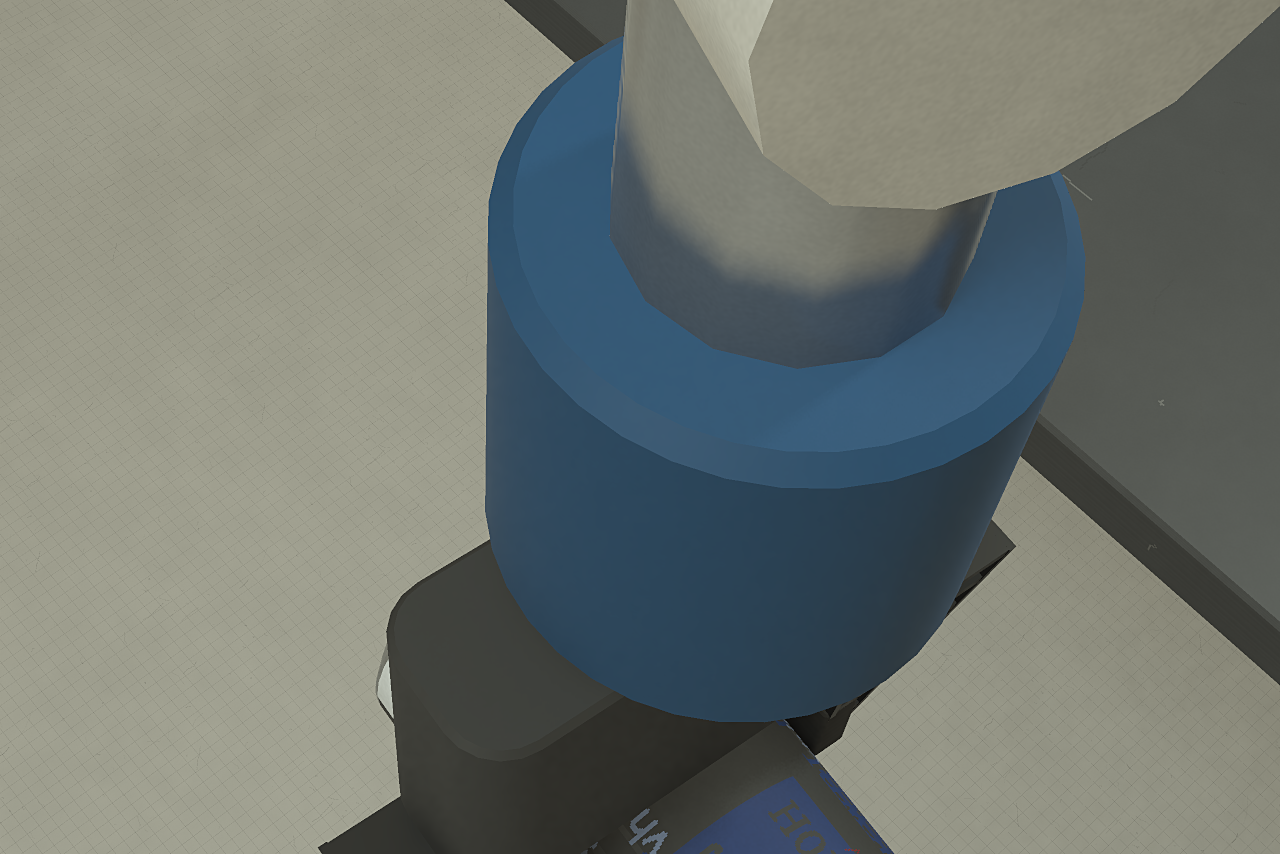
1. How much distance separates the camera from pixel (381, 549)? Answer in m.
1.66 m
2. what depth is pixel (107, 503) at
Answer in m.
1.67 m
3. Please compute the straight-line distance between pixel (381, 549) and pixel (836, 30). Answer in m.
1.52 m
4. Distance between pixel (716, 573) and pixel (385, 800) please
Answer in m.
1.34 m
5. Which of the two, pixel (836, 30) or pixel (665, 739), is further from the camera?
pixel (665, 739)
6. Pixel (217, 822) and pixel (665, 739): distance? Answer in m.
1.28 m
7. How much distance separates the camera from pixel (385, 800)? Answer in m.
1.54 m
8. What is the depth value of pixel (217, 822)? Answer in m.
1.52 m
